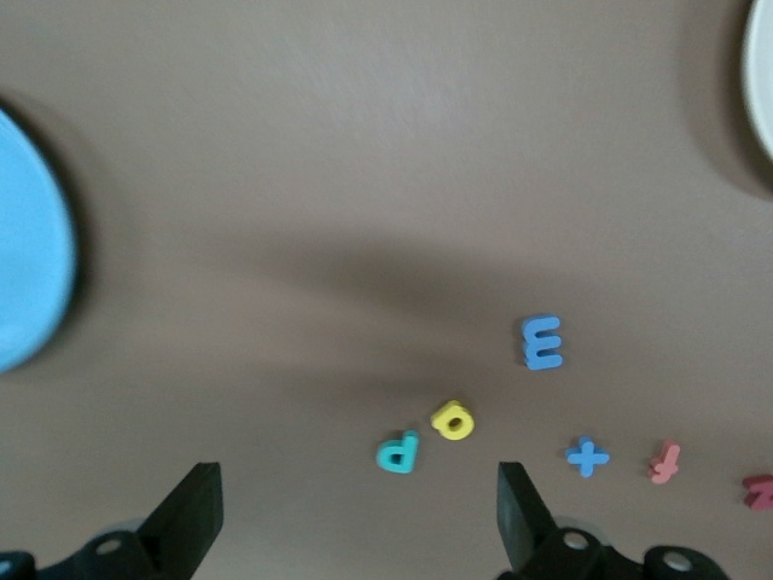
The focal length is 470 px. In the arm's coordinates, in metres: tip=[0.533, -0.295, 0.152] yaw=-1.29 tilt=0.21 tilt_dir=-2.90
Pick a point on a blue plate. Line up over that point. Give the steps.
Blue plate: pixel (36, 224)
Spot straight below the gripper: (376, 317)
Gap right in the picture: about -0.211 m
Gap up in the picture: about 0.068 m
Picture right, in the arm's axes = (cos(yaw), sin(yaw)) = (cos(-1.29), sin(-1.29)) = (0.277, -0.961)
Picture up, in the arm's axes = (-sin(yaw), cos(yaw)) = (0.961, 0.277)
Move = gap right * picture right + gap up * picture up = -0.211 * (0.277, -0.961) + 0.068 * (0.961, 0.277) = (0.007, 0.222) m
Goal = tip + move = (0.533, -0.295) + (0.007, 0.222) = (0.540, -0.073) m
Length of the move = sqrt(0.007^2 + 0.222^2) = 0.222 m
Already lined up (within 0.02 m)? 0.222 >= 0.02, so no
